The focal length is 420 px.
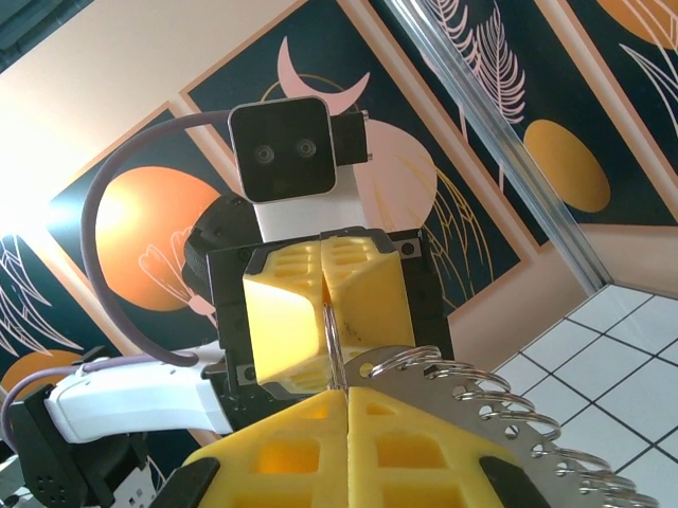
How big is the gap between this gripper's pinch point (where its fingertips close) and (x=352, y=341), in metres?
0.020

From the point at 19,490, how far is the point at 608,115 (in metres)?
0.754

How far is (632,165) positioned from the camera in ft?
1.757

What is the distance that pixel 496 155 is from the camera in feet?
2.489

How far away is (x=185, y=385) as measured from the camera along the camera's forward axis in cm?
30.6

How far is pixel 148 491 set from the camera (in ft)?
1.457

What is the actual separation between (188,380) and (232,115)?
8.33 inches

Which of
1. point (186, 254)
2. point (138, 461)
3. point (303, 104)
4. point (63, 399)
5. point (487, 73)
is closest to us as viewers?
point (303, 104)

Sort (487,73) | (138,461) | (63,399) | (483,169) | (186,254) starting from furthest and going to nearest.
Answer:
(483,169), (487,73), (138,461), (63,399), (186,254)

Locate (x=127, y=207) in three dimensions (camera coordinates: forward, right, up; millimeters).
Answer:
(742, -376, 90)

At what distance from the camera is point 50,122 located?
71.7cm

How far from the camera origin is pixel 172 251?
75.6 cm

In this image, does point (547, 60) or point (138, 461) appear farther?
point (547, 60)

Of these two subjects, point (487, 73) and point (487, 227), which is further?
point (487, 227)

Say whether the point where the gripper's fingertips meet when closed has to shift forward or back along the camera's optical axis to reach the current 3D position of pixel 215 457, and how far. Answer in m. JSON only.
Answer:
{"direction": "back", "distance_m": 0.029}

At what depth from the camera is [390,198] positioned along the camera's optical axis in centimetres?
76.8

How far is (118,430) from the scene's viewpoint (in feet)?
1.173

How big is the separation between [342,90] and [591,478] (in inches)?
28.82

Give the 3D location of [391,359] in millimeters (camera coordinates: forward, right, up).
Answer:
(113, 14, -27)

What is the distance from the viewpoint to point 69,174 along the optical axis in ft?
2.391

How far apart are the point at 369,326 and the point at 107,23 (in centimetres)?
82.8

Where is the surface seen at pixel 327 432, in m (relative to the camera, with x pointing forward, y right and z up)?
(0.071, -0.002, -0.030)

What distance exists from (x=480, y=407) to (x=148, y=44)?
813 millimetres

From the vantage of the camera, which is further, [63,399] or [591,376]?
[591,376]

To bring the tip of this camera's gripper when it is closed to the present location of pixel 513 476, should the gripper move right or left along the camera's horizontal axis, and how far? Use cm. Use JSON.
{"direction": "right", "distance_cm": 2.2}

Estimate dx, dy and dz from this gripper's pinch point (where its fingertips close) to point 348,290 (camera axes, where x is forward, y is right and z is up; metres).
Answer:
(0.017, 0.000, 0.026)

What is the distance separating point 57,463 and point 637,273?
82.4 centimetres
